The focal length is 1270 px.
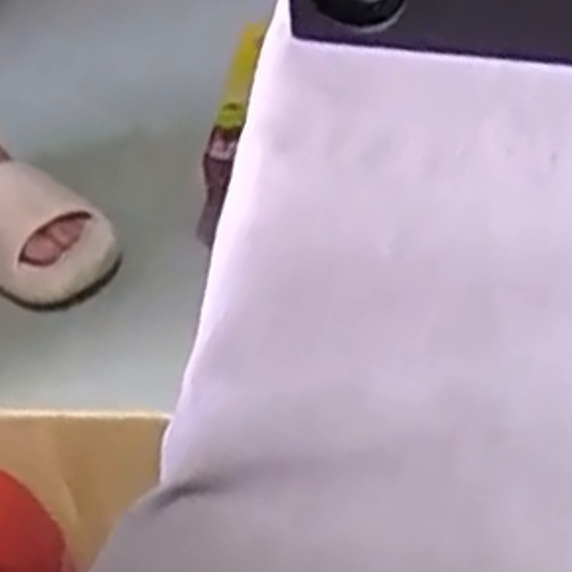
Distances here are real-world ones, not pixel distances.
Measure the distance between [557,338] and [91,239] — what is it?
81.9 centimetres

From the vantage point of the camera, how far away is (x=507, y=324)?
13.61 inches

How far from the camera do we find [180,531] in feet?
0.990

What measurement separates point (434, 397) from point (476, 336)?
0.028 m

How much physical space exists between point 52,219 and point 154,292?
6.23 inches

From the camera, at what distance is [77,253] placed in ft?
3.707

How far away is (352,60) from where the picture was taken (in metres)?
0.448

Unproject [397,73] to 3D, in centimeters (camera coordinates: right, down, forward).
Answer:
(3.9, -7.4, 44.7)

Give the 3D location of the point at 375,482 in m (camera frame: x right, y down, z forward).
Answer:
(0.022, 0.048, 0.306)

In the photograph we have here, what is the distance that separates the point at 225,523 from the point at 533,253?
128 mm

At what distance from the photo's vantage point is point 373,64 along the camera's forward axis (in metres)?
0.448

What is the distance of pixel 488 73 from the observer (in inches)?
17.28

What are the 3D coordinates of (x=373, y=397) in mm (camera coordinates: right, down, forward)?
(23, 29, 327)

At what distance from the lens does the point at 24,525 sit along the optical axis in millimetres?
376

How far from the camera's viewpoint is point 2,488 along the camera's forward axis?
373 mm

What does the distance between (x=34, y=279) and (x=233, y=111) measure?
0.231 metres

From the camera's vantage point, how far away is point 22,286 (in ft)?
3.773
